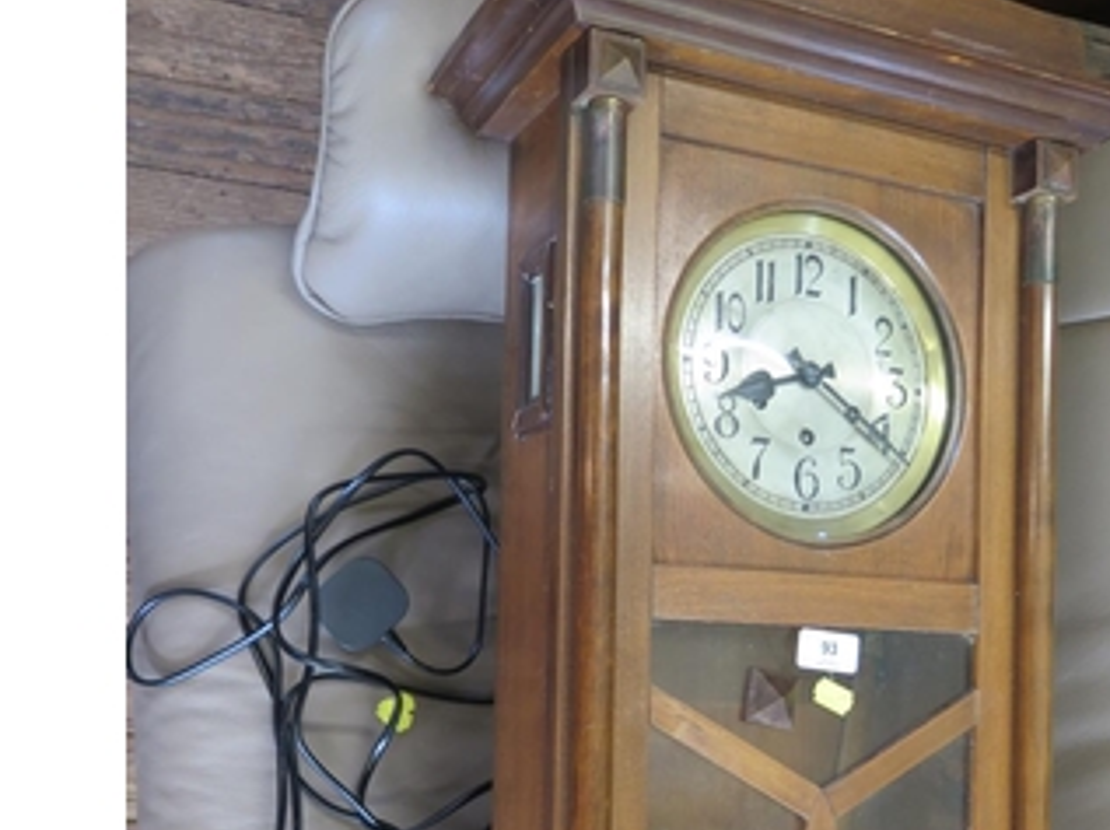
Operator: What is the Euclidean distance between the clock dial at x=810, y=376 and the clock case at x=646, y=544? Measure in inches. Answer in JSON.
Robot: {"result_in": 5.1}
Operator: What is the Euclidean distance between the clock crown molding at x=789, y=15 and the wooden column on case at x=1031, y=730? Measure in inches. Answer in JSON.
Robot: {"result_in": 15.4}
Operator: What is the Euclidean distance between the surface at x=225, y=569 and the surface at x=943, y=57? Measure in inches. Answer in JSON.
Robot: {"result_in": 21.0}
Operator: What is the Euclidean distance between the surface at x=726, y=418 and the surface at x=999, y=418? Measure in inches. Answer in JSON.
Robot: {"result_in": 6.3}
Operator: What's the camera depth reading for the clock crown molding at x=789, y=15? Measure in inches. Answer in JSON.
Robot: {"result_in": 36.1}
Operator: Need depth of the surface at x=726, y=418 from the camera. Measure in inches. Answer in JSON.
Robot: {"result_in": 37.3}
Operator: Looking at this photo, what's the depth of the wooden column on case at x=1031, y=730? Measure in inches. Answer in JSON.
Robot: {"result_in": 40.1}
